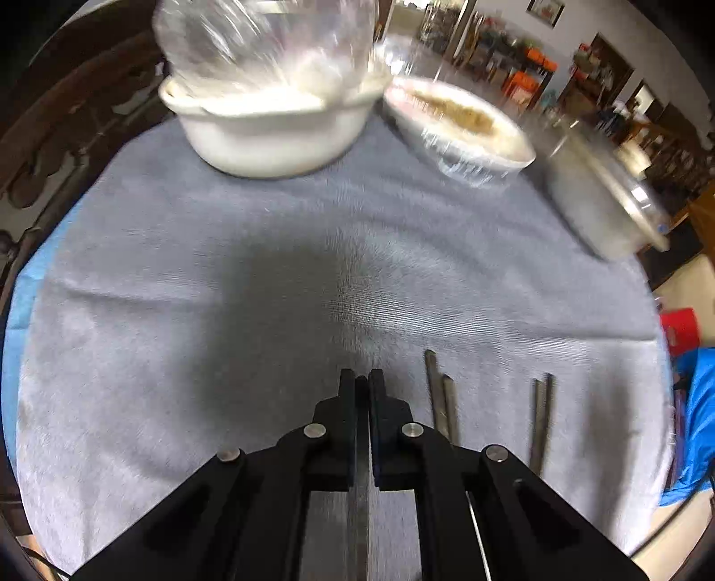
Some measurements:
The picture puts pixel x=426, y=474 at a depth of 61 millimeters.
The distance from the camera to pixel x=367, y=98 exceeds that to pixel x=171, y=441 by 35 millimeters.
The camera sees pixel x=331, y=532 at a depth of 112 millimeters.
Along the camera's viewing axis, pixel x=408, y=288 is 179 millimeters out.
